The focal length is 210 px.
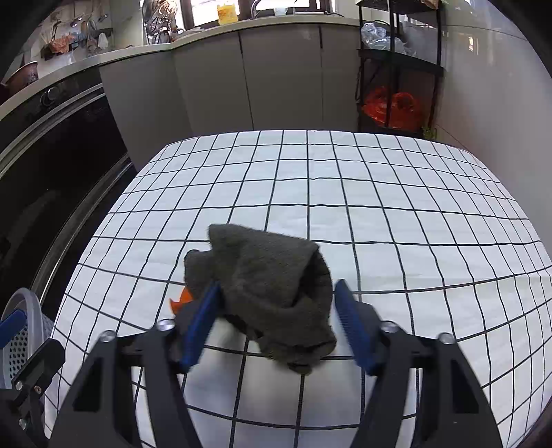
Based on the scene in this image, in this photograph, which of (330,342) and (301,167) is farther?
(301,167)

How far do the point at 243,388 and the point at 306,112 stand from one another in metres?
1.07

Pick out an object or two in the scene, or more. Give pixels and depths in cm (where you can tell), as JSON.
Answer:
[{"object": "grey rag", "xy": [272, 293], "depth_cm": 9.1}, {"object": "orange scrap", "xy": [181, 299]}, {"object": "checked cloth", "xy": [379, 206], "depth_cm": 20.0}]

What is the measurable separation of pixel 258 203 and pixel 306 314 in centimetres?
14.9

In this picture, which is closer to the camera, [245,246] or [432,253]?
[245,246]

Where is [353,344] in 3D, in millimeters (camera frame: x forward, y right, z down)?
(78, 32, 47)

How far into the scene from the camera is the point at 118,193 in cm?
56.4

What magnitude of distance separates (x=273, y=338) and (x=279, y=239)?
0.165 ft

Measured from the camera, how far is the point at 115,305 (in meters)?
0.15

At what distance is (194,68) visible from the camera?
0.74 meters

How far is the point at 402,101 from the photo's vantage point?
501mm

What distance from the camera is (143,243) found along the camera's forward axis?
19.8 centimetres

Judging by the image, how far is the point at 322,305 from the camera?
105 mm

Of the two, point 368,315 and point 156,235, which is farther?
point 156,235

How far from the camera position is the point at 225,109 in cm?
92.0

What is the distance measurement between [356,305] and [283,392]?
0.238 feet

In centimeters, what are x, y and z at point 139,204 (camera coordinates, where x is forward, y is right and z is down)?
(24.9, -19.3, -4.2)

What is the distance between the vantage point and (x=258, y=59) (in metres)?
0.71
